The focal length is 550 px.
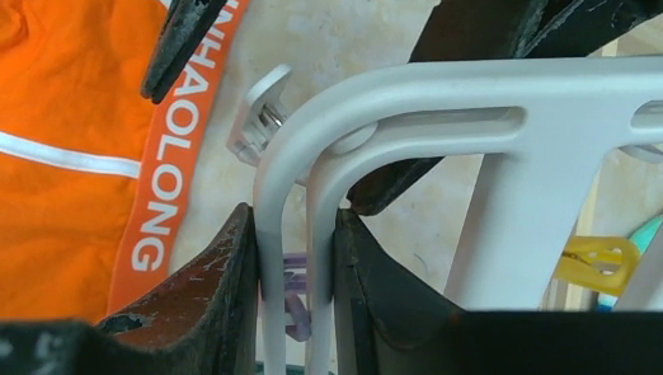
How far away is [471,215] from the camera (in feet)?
0.46

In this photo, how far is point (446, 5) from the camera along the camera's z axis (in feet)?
0.51

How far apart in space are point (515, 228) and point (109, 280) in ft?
0.76

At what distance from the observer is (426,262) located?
388 mm

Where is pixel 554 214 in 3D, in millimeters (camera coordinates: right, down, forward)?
(53, 6, 134)

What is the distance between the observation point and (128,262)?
29.9 centimetres

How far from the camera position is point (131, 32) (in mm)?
294

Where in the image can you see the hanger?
(529, 93)

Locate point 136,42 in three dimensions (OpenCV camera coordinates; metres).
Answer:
(-0.108, -0.080, 0.296)

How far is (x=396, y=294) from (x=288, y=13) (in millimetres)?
291

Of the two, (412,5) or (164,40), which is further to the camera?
(412,5)

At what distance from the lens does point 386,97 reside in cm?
10.5

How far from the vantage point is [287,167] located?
0.361 ft

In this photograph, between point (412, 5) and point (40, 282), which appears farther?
point (412, 5)

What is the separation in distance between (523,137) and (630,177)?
0.42 metres

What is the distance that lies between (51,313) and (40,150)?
3.29 inches

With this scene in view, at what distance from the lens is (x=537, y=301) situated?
156mm

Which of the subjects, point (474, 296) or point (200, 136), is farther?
point (200, 136)
